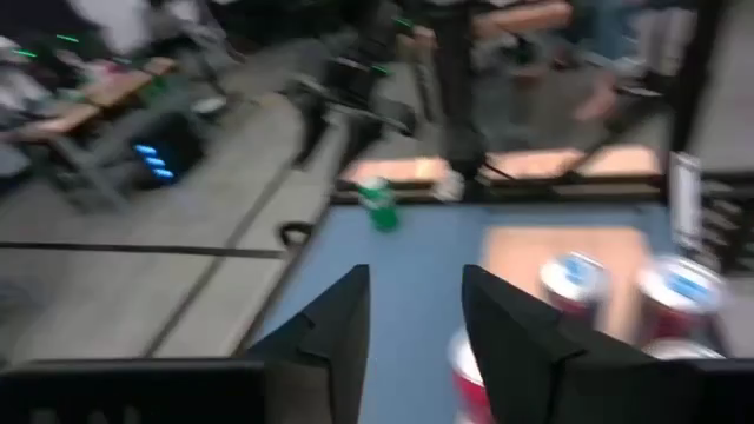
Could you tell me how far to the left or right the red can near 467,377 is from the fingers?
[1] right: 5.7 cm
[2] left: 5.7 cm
[1]
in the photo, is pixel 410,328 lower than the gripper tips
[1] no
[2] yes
[2]
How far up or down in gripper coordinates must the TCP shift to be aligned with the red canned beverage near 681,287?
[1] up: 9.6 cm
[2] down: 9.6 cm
[2]
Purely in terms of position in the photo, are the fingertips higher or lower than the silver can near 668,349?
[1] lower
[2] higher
[2]
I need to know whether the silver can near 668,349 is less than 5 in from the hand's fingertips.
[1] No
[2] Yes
[1]
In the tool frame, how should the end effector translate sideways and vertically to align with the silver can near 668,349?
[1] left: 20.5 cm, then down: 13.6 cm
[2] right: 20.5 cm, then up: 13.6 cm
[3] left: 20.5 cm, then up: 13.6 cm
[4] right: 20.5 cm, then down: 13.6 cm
[4]
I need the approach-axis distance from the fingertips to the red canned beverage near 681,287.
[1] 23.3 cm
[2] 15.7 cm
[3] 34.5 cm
[2]
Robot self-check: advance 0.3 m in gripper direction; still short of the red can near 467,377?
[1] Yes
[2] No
[2]
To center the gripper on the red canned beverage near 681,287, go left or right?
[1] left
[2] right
[2]
